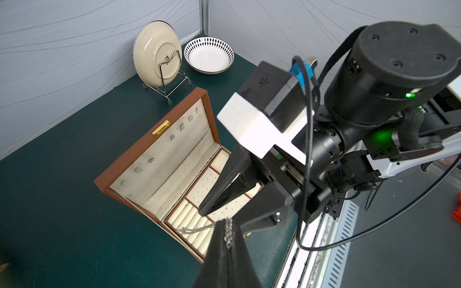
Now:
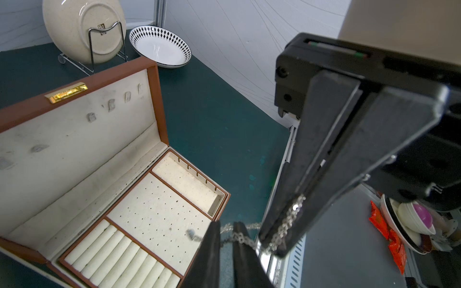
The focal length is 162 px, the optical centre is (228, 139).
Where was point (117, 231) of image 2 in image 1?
[192, 207]
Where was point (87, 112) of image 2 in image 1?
[170, 134]
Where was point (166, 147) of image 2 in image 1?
[219, 146]
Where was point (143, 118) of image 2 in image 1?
[201, 129]
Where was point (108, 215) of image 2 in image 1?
[186, 196]
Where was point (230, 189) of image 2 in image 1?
hidden
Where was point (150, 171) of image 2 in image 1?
[209, 166]
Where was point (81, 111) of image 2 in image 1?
[167, 135]
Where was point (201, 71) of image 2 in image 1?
[244, 68]
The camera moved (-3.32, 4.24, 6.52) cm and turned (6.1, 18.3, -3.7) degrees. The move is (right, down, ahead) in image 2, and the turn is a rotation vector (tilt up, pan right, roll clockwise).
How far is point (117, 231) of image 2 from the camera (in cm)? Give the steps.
Match in image 1: (192, 207)
Lens distortion: small, but non-square pixels can throw off triangulation
Estimated depth ≈ 24.2 cm
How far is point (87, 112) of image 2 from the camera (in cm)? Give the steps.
Match in image 1: (170, 134)
Lens distortion: small
Without the rotation = (170, 134) rotated by (-6.1, -18.3, 3.7) degrees = (101, 146)
Shift in y = 146 − 112 = 34 px
Pixels from centre = 146 − 139 = 7 px
Depth = (focal length × move down − pixels from centre × move ahead) / shift = (162 × 4.24 − 7 × 6.52) / 34 = (686.88 − 45.64) / 34 = 641.24 / 34 = 18.9 cm
